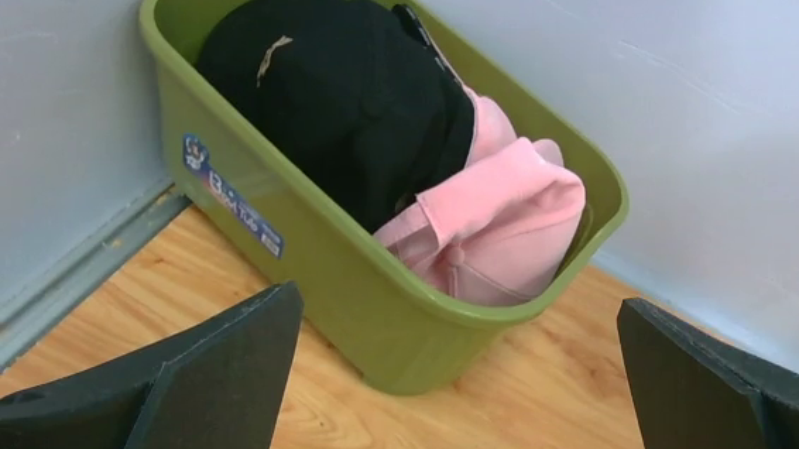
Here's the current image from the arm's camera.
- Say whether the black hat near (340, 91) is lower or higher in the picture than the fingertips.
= Higher
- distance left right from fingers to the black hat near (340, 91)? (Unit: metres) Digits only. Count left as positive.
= +0.08
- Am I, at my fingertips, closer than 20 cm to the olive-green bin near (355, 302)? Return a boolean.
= False
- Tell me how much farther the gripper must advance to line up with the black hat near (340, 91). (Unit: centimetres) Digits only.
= 21
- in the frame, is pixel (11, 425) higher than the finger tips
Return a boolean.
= False
